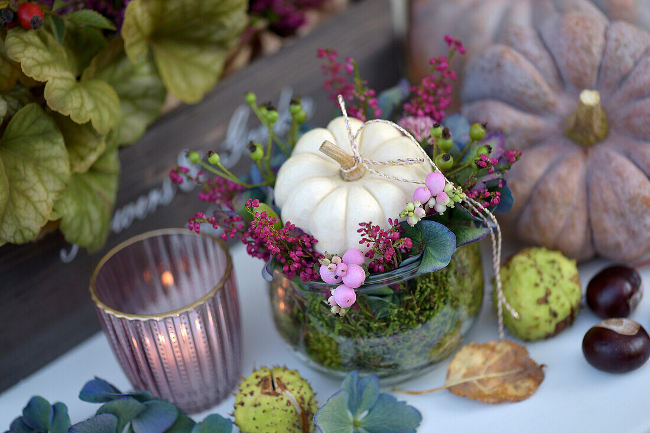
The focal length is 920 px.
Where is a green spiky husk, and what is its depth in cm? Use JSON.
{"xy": [540, 292], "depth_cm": 49.2}
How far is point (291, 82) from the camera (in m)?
0.65
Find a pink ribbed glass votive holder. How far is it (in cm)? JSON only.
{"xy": [172, 315], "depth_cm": 45.9}
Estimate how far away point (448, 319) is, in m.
0.47
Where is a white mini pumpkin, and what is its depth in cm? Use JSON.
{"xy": [340, 196], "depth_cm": 44.6}
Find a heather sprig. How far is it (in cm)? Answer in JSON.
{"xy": [435, 86], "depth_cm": 49.7}
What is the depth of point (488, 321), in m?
0.53
